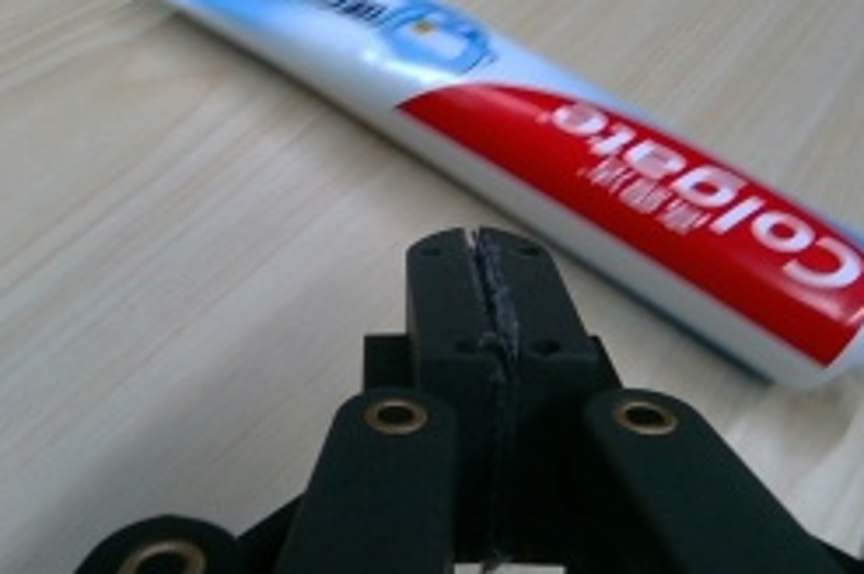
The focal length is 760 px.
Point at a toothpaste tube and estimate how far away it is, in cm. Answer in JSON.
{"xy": [774, 281], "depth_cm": 15.7}
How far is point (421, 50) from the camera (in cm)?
18.1
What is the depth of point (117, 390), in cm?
15.0
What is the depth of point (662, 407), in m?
0.074
